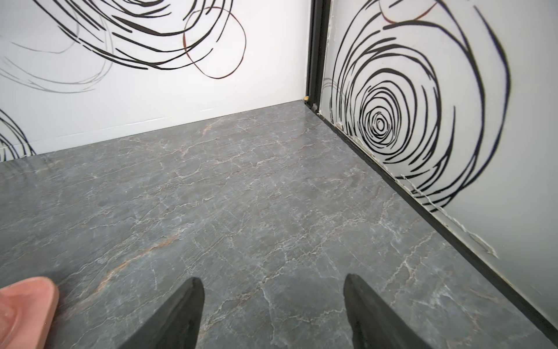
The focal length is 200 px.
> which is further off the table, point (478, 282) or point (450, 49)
Point (450, 49).
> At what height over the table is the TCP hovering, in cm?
9.3 cm.
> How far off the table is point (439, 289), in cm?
0.0 cm.
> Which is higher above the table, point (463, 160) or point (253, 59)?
Point (253, 59).
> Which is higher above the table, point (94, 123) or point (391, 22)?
Point (391, 22).
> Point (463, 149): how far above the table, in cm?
4.9 cm.
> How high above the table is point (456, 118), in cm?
7.5 cm.
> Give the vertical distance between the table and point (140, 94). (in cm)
5.5 cm.
